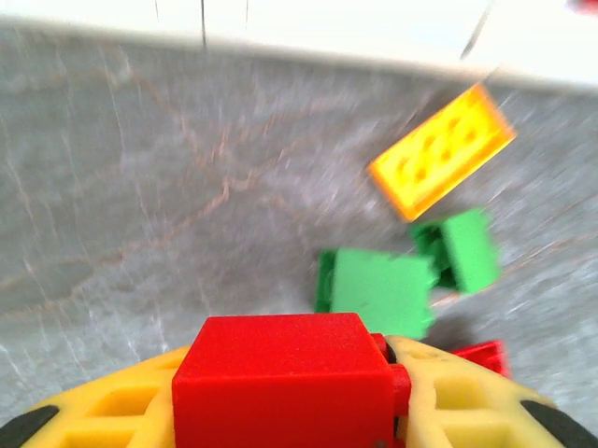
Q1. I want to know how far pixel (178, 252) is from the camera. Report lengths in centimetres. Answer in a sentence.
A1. Pixel (178, 252) sits 16.1cm from the camera.

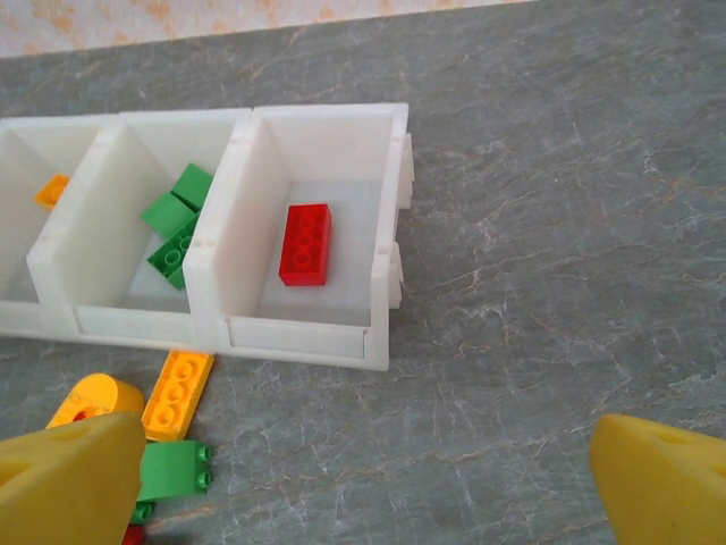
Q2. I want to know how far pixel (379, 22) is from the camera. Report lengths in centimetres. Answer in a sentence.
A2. Pixel (379, 22) sits 50.6cm from the camera.

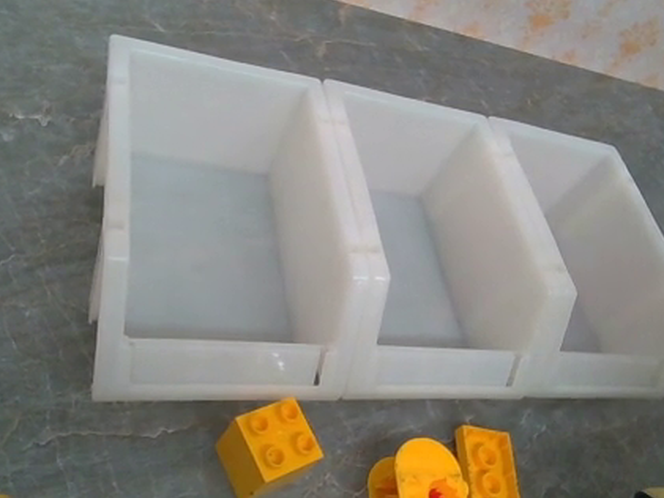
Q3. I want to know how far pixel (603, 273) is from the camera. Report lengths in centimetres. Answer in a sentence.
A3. Pixel (603, 273) sits 45.9cm from the camera.

